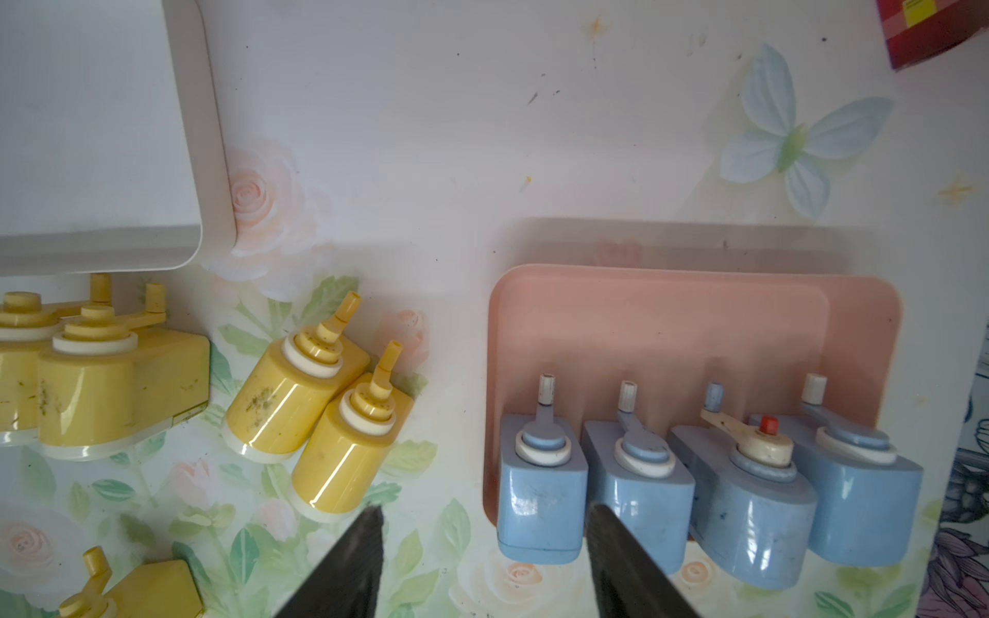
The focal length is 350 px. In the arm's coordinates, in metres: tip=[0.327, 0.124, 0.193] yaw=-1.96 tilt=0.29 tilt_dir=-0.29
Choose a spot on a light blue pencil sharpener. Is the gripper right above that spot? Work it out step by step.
Light blue pencil sharpener: pixel (544, 464)
Going straight down, the gripper lands at: (494, 348)
Offset right in the image ~ 0.031 m
Offset up in the image ~ -0.049 m
Image right, in the arm's axes = (cos(yaw), sin(yaw)) = (cos(-1.96), sin(-1.96)) = (-0.379, -0.925)
Image up, in the arm's axes = (-sin(yaw), cos(yaw)) = (0.925, -0.379)
Move = offset right * image right + offset up * image up = 0.031 * (-0.379, -0.925) + (-0.049) * (0.925, -0.379) = (-0.057, -0.010) m
New position = tip + move = (0.327, 0.124) + (-0.057, -0.010) = (0.270, 0.114) m
Length of the move = sqrt((-0.057)**2 + (-0.010)**2) = 0.058 m
Lined up (within 0.02 m)? 0.058 >= 0.02, so no
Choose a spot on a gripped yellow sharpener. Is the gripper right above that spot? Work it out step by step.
Gripped yellow sharpener: pixel (314, 361)
Going straight down, the gripper lands at: (494, 348)
Offset right in the image ~ -0.105 m
Offset up in the image ~ 0.009 m (measured parallel to the ground, though from here the point appears below the landing spot)
Image right, in the arm's axes = (cos(yaw), sin(yaw)) = (cos(-1.96), sin(-1.96)) = (-0.379, -0.925)
Image up, in the arm's axes = (-sin(yaw), cos(yaw)) = (0.925, -0.379)
Move = offset right * image right + offset up * image up = -0.105 * (-0.379, -0.925) + 0.009 * (0.925, -0.379) = (0.048, 0.094) m
New position = tip + move = (0.327, 0.124) + (0.048, 0.094) = (0.375, 0.218) m
Length of the move = sqrt(0.048**2 + 0.094**2) = 0.106 m
Lined up (within 0.02 m)? 0.106 >= 0.02, so no
